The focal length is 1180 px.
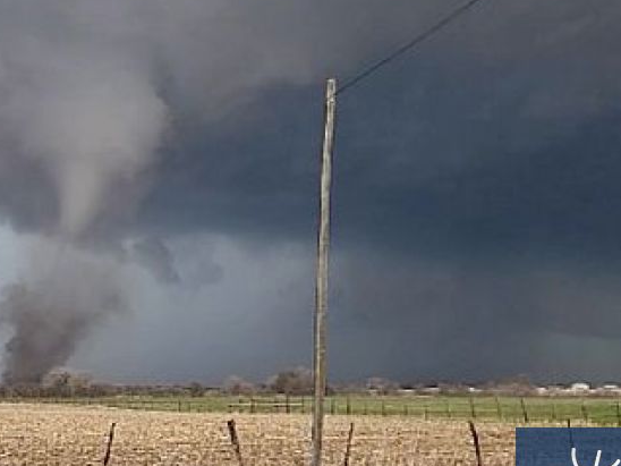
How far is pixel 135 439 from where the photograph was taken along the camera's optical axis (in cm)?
5374

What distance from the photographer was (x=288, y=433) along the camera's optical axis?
61.1 meters

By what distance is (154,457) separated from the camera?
4059 centimetres

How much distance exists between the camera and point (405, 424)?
74107 mm

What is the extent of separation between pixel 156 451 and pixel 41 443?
916cm

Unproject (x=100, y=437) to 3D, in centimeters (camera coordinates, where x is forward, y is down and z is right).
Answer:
(5649, 985, -1010)

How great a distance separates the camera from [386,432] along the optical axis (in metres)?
61.3

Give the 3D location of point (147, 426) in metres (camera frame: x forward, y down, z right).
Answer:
(68.96, 11.37, -9.51)

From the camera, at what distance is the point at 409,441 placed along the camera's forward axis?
5178cm

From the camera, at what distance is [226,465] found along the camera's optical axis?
3636 centimetres

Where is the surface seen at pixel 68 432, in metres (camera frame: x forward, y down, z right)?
(61.53, 10.52, -12.69)

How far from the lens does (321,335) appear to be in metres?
24.3

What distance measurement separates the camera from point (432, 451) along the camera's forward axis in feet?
145
